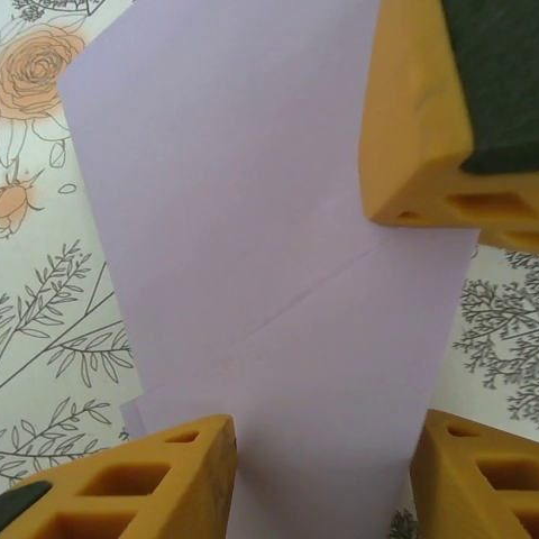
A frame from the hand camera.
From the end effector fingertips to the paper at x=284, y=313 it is 3 cm.
